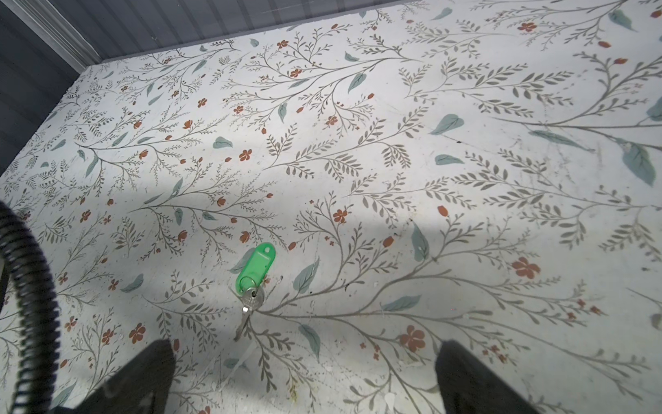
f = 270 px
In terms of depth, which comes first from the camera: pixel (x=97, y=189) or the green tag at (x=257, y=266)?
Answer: green tag at (x=257, y=266)
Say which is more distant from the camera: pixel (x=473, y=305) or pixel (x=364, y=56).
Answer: pixel (x=364, y=56)
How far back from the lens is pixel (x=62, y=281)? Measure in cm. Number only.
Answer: 29.4
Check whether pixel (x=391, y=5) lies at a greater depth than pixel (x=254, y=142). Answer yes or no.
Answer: yes
